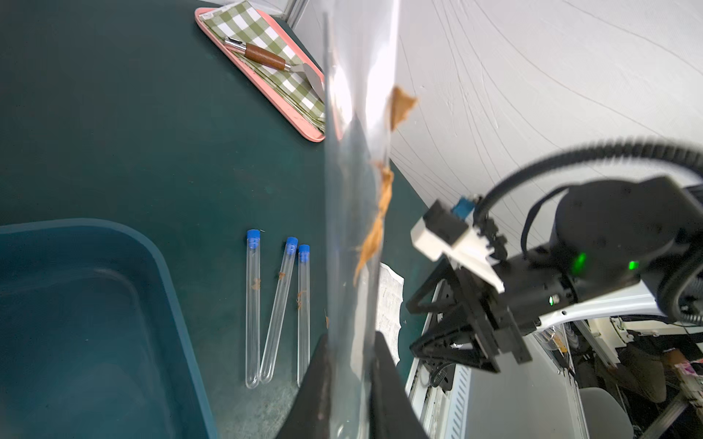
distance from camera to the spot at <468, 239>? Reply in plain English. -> 0.225 metres.
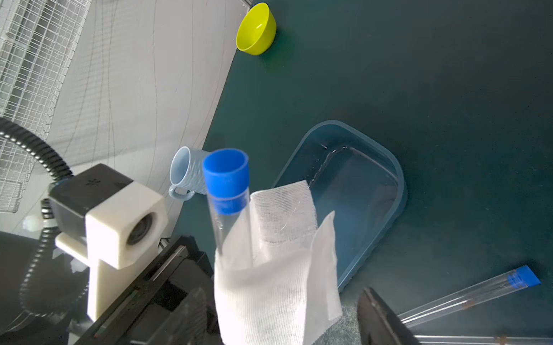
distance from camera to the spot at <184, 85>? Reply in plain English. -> 0.645 metres.
